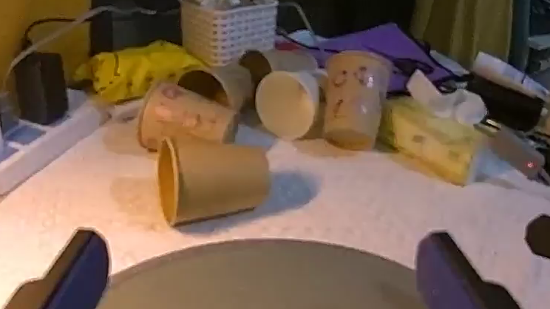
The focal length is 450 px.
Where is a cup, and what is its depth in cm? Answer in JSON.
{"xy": [206, 179], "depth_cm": 32.8}
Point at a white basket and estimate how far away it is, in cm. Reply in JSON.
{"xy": [214, 35], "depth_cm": 53.0}
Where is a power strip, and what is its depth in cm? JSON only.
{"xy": [33, 145], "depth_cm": 39.4}
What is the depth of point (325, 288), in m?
0.29
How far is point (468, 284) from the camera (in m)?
0.09
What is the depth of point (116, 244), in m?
0.32
